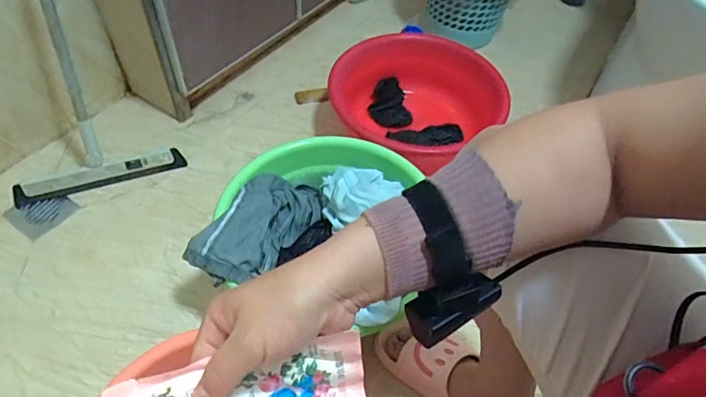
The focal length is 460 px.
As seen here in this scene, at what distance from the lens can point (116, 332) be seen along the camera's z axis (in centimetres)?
72.8

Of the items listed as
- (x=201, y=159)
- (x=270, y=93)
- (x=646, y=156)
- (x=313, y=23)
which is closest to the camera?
(x=646, y=156)

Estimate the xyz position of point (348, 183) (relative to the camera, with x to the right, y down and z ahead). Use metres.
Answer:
(-0.007, -0.024, 0.726)

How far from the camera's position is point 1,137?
2.862ft

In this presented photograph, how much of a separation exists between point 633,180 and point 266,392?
0.953ft

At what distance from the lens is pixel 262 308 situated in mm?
276

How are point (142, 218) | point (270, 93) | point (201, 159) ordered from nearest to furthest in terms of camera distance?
1. point (142, 218)
2. point (201, 159)
3. point (270, 93)

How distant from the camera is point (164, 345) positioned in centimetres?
60.9

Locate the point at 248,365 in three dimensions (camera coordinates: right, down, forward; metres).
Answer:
(-0.062, 0.100, 0.275)

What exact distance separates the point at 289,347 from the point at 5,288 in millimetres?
724

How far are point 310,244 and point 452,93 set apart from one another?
0.497 metres

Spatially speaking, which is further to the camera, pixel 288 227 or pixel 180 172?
pixel 180 172

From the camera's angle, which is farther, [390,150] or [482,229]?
[390,150]

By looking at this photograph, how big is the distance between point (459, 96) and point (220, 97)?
0.535 m

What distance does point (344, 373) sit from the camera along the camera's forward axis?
1.092 ft

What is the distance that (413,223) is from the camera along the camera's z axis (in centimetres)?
29.7

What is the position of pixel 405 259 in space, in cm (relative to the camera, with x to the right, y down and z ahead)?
(3.4, 3.9, 29.5)

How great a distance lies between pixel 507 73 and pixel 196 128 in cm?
77.5

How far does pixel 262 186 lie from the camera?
72.4 cm

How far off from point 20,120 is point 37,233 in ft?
0.746

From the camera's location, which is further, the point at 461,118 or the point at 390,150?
the point at 461,118

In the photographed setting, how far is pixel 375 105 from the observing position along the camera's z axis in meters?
1.040

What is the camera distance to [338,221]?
2.358 ft
